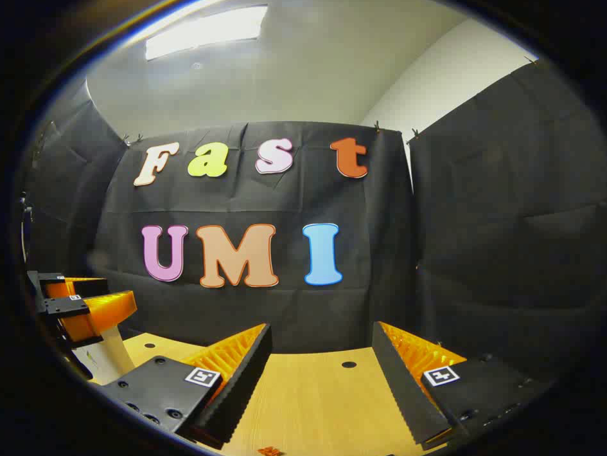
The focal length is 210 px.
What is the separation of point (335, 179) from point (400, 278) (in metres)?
0.593

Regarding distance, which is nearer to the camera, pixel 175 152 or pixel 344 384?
pixel 344 384

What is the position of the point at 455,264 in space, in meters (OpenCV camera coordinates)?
(0.593, 0.146, 0.660)

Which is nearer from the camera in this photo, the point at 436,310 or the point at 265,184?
the point at 436,310

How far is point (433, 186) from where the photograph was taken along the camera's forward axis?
82.1cm

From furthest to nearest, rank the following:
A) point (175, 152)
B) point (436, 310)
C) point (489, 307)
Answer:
point (175, 152) > point (436, 310) > point (489, 307)

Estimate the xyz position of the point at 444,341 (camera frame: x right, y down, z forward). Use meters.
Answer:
(0.579, 0.510, 0.602)

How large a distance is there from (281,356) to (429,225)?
0.902 m

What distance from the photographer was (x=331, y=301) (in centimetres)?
79.6

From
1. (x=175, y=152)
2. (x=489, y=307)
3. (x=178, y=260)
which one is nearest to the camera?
(x=489, y=307)

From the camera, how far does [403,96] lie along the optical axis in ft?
4.147

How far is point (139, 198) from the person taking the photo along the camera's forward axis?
2.858 ft

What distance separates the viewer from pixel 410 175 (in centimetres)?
98.7

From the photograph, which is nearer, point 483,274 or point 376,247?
point 483,274

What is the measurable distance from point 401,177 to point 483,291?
739 millimetres

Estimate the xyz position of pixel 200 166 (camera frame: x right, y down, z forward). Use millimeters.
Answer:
(-536, -373, 978)

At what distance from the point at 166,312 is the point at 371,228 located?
1.035 metres

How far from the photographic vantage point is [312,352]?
72.9 cm

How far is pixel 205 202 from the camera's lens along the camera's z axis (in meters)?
0.914

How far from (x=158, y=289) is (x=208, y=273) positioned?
28.9cm

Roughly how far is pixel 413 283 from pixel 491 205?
1.752 ft

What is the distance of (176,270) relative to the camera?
805 mm

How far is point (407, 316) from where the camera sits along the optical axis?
0.802 meters
